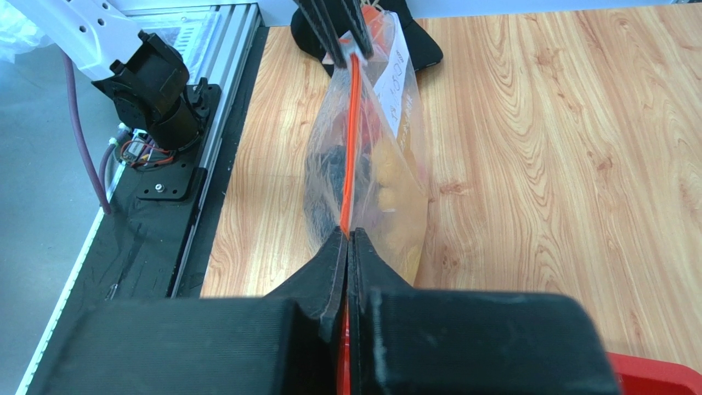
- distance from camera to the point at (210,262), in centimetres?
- 41.0 cm.
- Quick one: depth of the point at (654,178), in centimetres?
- 39.9 cm.
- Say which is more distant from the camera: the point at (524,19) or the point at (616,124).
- The point at (524,19).
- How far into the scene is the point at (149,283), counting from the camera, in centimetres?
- 40.4 cm.
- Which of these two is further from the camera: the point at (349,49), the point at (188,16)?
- The point at (188,16).
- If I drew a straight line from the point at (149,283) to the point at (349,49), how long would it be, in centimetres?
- 37.1 cm.
